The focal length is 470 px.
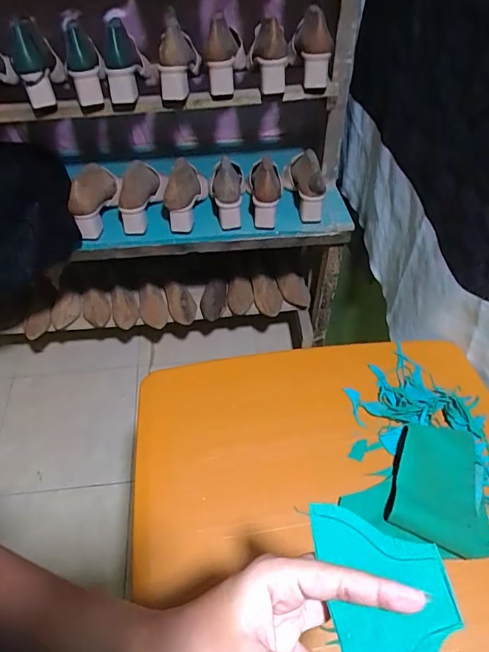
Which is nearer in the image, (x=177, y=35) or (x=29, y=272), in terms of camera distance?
(x=177, y=35)

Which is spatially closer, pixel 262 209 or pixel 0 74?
pixel 0 74

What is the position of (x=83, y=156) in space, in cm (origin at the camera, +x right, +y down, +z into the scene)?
(-40.7, -43.0, 118.2)

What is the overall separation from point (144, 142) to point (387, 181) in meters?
0.664

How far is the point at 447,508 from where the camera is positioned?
0.504m

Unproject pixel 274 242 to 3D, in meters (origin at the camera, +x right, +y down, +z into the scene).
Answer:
(0.068, -0.191, 1.076)

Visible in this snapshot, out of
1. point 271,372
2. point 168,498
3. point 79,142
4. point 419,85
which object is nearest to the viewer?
point 168,498

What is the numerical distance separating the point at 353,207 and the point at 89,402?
0.964m

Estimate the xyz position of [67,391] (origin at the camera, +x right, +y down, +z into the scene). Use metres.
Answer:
(-0.546, 0.202, 1.439)

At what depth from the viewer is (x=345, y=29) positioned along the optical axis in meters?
1.047

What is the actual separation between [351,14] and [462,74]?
0.490m

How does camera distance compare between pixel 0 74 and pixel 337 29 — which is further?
pixel 337 29

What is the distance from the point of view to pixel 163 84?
3.001 ft

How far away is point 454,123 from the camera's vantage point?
68.0 cm

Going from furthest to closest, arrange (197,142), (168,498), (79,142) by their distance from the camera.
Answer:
(197,142) > (79,142) > (168,498)

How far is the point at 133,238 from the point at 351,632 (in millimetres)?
866

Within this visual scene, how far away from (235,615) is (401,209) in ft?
2.582

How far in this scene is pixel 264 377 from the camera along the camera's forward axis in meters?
0.623

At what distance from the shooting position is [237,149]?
4.429 ft

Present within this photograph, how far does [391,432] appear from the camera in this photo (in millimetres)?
593

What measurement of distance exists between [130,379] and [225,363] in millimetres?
863

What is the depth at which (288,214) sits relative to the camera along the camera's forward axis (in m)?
1.105

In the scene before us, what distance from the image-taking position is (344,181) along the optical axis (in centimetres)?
123.9
